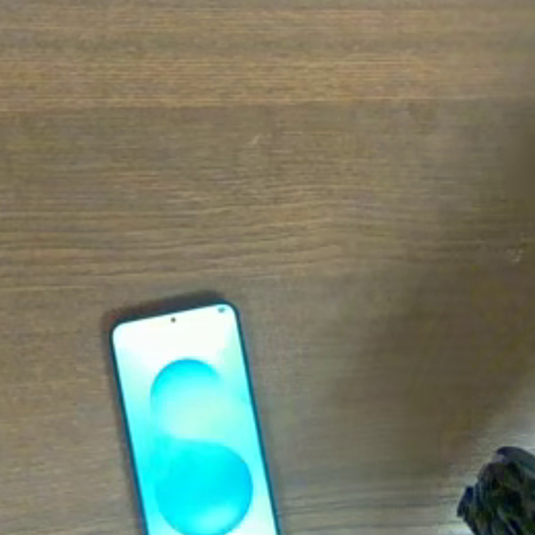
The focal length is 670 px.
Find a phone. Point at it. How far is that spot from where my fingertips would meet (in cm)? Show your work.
Where the fingertips would meet: pixel (169, 478), depth ≈ 9.5 cm
Phone: pixel (177, 346), depth ≈ 38.3 cm
Forward = object depth - fingertip depth = 38.3 - 9.5 = 28.8 cm
Right of the fingertips ≈ 0.2 cm
Down from the fingertips ≈ 2.6 cm
Straight-line distance = √(forward² + right² + down²) = √(28.8² + 0.2² + 2.6²) = 28.9 cm
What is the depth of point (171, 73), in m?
0.406
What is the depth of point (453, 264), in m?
0.421
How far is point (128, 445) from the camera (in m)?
0.384
